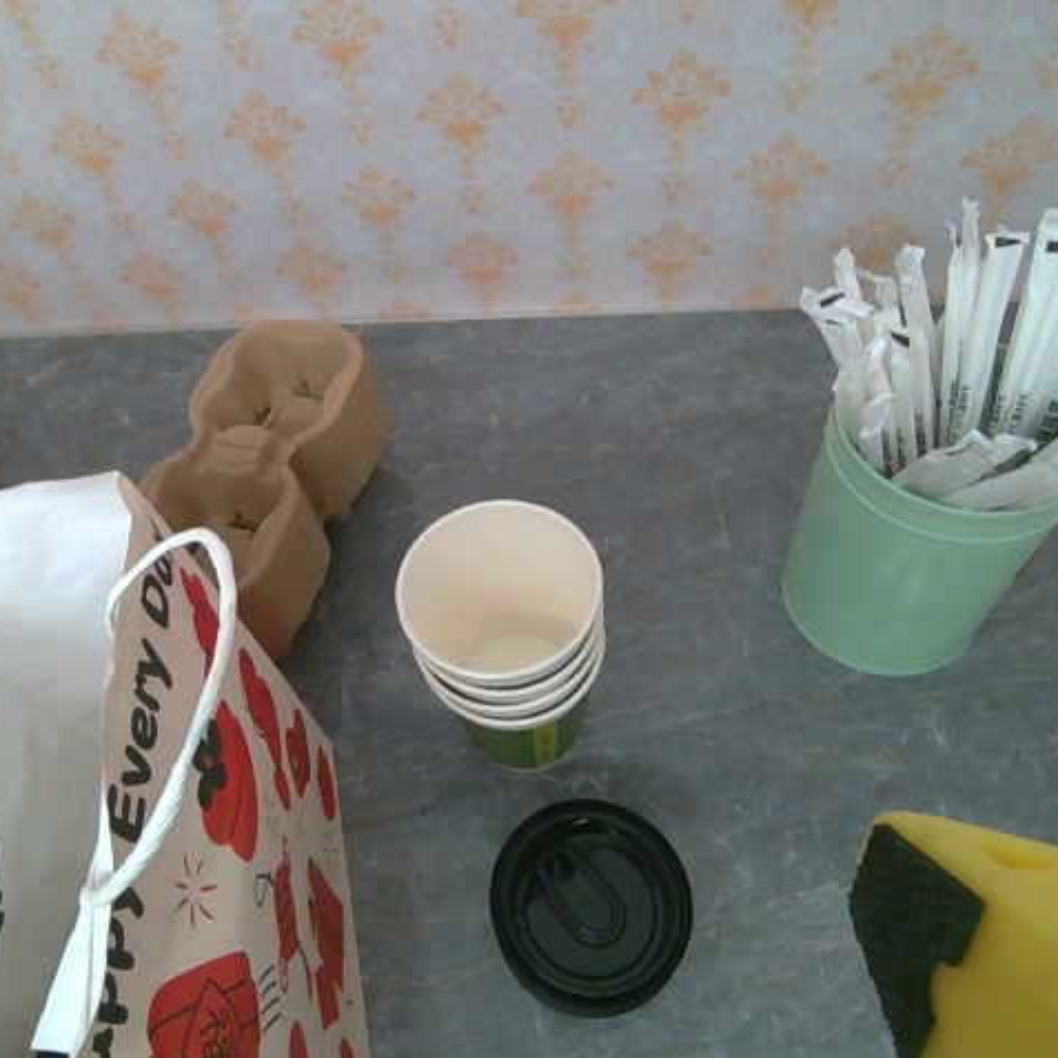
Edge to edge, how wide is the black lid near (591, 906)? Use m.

approximately 0.089 m

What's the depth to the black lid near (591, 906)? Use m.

approximately 0.404 m

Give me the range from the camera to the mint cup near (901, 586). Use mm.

approximately 413 mm

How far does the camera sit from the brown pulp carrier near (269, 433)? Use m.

approximately 0.519 m

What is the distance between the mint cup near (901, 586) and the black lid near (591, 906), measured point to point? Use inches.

approximately 8.3 in

